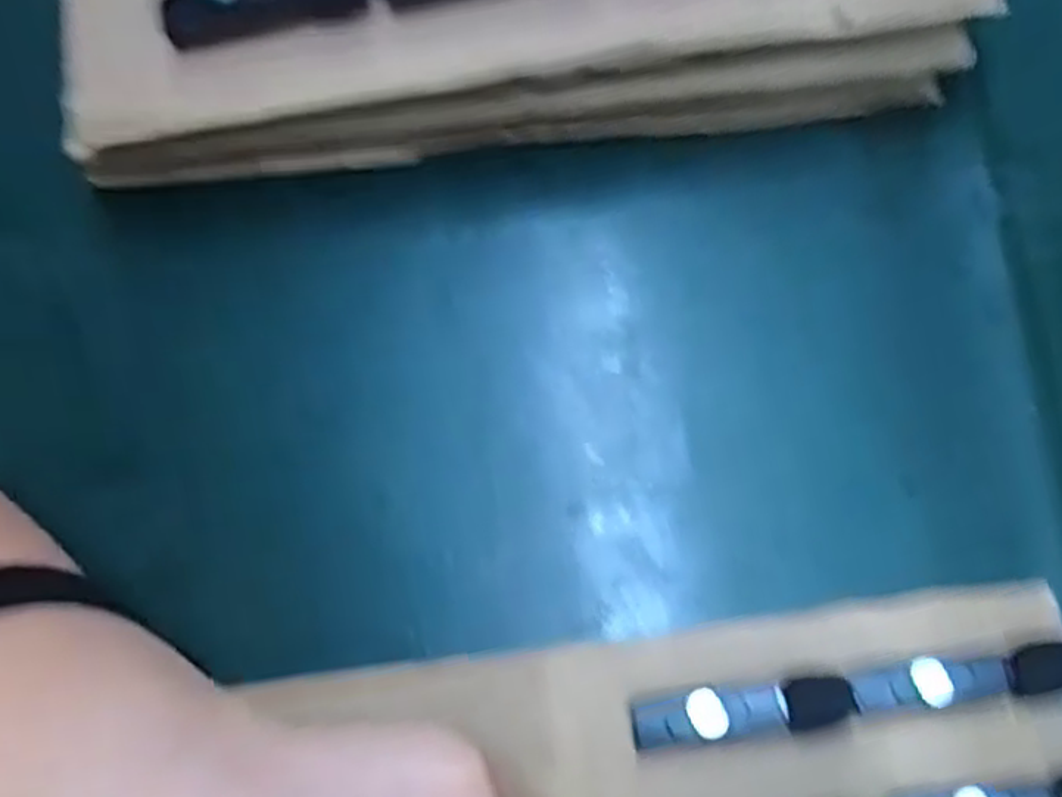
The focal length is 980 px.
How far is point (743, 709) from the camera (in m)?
0.282
